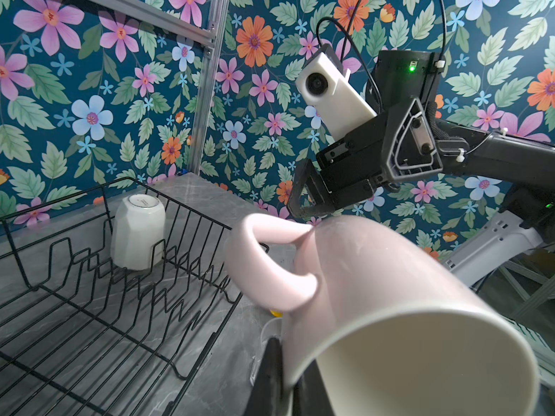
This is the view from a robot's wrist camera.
answer left or right: which way must the white mug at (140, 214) move to be horizontally centred in the image? Answer: right
For horizontal centring in the photo, must the rack at (90, 338) travel left or right? Answer: right
If you start at the white mug and move toward the rack at (90, 338) in the picture, do you go down or up? Answer: down
